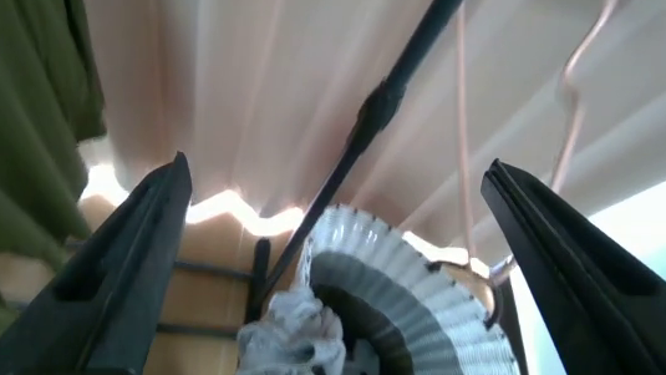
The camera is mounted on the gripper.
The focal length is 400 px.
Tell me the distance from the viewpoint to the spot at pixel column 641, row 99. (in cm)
Approx. 78.7 cm.

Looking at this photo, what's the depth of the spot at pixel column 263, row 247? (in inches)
Approx. 42.8 in.

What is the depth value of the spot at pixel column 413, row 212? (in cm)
Approx. 112.8 cm.

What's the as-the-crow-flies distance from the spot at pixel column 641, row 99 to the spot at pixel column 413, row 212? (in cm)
Approx. 54.7 cm.

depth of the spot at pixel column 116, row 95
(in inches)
Approx. 29.5 in.

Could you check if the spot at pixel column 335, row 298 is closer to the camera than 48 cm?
No.

